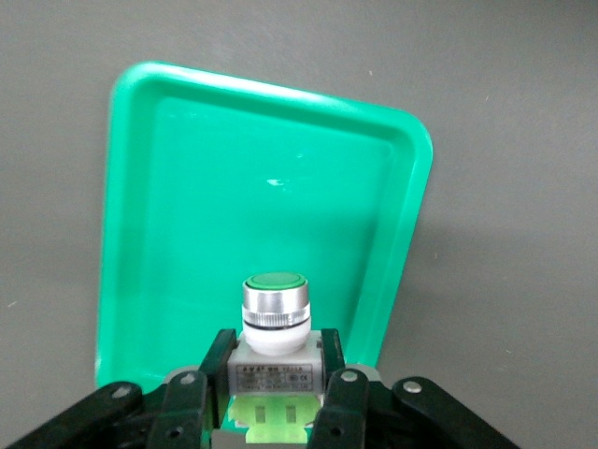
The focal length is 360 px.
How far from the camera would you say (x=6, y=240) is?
34.8cm

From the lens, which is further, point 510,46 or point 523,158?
point 523,158

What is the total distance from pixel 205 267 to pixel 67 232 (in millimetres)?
135

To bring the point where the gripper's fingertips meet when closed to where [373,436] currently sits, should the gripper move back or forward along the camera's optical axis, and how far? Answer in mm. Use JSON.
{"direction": "back", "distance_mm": 58}

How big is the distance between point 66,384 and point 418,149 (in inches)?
16.88

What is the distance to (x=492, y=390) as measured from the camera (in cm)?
37.8

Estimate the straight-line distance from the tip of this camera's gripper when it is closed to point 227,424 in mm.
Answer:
278

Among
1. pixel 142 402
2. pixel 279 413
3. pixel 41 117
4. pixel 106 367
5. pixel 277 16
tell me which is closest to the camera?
pixel 142 402

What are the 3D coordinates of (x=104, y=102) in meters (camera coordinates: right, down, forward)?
(-0.173, -0.110, 0.315)

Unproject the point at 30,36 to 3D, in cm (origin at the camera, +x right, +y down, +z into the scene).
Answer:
(-22.8, -16.1, 30.3)

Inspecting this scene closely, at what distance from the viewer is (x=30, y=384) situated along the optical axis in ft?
1.275

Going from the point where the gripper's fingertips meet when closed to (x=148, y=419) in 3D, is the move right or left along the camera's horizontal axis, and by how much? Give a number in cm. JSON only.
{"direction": "left", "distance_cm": 3.5}

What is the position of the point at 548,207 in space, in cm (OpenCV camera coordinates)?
(22.6, -2.0, 33.0)

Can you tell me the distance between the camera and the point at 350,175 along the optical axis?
1.067 feet

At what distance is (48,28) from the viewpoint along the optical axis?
0.987ft

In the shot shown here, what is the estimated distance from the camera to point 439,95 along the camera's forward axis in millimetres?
308

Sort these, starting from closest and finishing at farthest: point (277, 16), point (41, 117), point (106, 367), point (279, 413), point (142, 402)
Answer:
point (142, 402) < point (279, 413) < point (277, 16) < point (41, 117) < point (106, 367)

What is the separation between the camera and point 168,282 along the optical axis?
0.354 m

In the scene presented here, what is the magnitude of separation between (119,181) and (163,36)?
127 millimetres

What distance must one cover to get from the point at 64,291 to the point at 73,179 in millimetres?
115

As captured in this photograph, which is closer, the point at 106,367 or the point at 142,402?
the point at 142,402

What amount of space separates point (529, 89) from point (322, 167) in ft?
0.613

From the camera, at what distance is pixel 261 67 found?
305 mm

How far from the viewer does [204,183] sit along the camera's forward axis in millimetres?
330

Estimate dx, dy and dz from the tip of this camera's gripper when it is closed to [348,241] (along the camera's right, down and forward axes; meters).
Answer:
(0.054, -0.050, 0.176)

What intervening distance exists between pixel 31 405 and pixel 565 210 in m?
0.583

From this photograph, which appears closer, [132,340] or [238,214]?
[238,214]
